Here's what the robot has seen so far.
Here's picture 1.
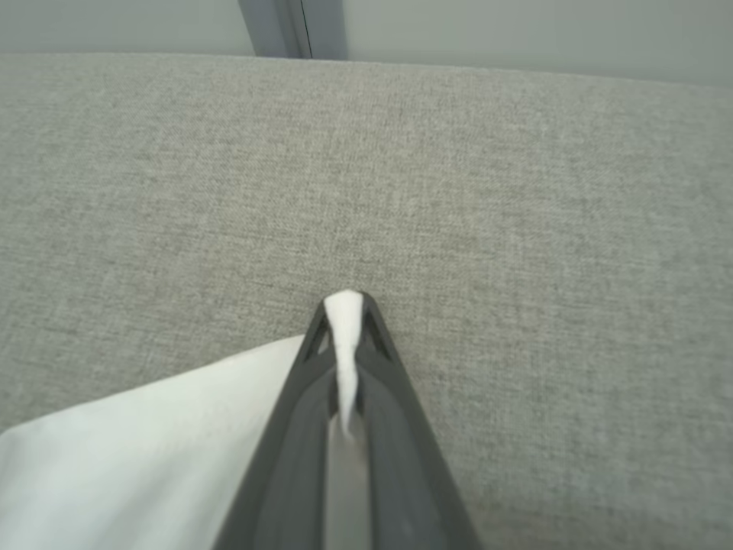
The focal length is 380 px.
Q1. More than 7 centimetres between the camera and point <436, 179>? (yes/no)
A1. Yes

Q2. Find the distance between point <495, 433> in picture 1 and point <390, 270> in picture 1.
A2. 5 centimetres

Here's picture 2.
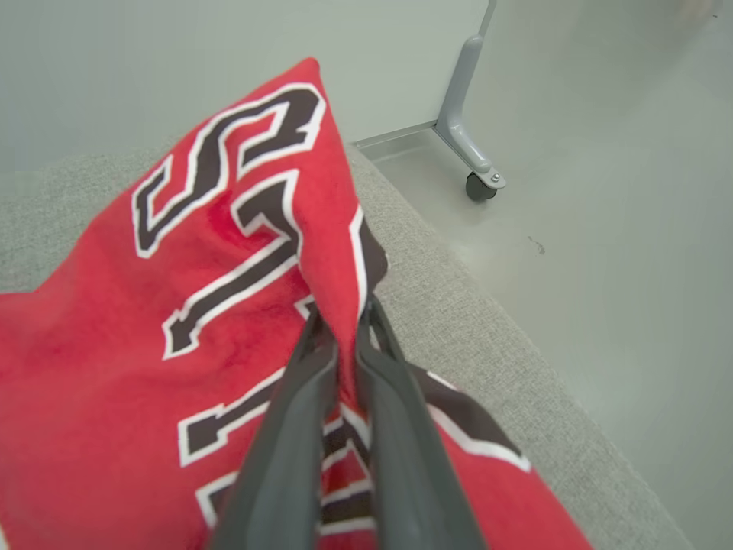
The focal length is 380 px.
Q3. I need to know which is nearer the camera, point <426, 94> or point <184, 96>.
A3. Point <184, 96>

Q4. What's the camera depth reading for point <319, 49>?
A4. 55 centimetres

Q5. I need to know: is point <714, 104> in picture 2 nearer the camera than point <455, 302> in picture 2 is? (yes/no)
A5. No

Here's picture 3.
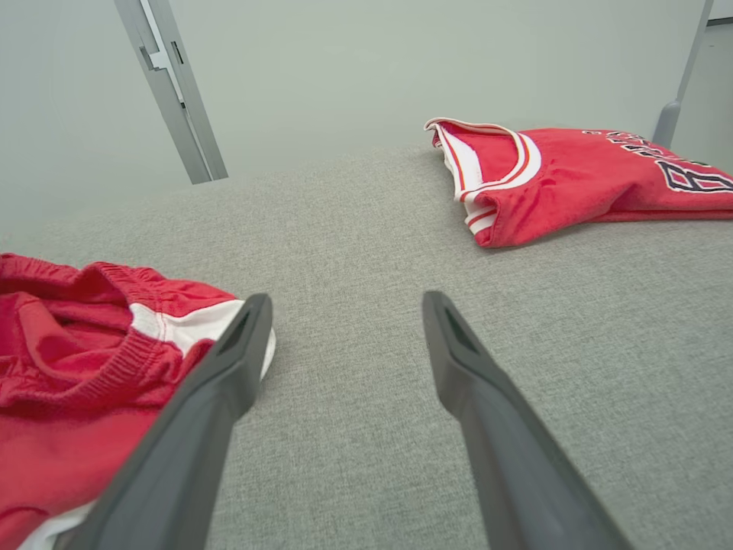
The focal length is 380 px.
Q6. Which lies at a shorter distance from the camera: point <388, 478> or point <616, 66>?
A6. Point <388, 478>

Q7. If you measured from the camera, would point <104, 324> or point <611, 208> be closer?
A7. Point <104, 324>

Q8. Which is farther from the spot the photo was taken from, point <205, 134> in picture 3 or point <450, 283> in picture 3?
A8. Point <205, 134> in picture 3

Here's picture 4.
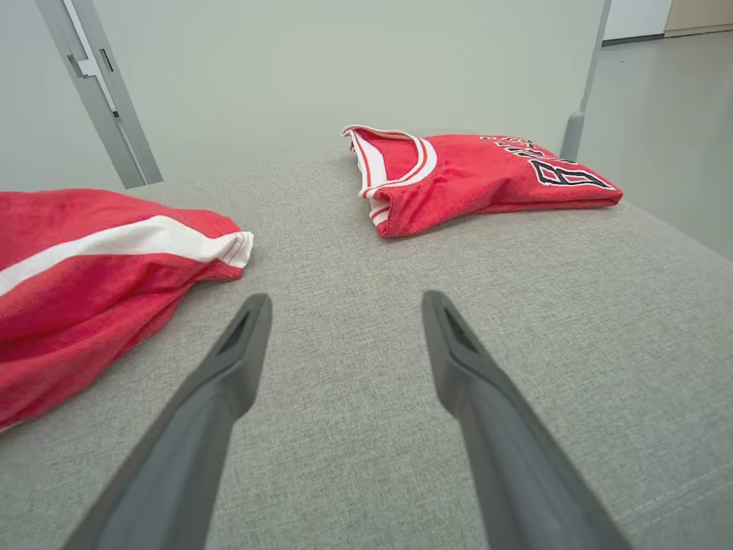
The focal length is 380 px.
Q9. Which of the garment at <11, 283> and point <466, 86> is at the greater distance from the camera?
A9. Point <466, 86>

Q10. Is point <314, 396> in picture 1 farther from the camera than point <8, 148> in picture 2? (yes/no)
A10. No

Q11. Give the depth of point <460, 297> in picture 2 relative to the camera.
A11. 22 centimetres

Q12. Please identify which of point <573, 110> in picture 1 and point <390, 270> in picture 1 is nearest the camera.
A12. Point <390, 270> in picture 1

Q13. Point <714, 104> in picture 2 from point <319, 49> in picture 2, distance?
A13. 143 centimetres

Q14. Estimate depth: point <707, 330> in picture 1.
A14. 11 centimetres

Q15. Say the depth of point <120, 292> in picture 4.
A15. 21 centimetres

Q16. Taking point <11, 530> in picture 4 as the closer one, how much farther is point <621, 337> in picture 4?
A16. 8 centimetres

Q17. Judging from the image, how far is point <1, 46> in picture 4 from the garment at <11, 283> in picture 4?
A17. 63 centimetres

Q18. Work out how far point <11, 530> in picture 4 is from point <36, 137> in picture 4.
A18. 72 centimetres

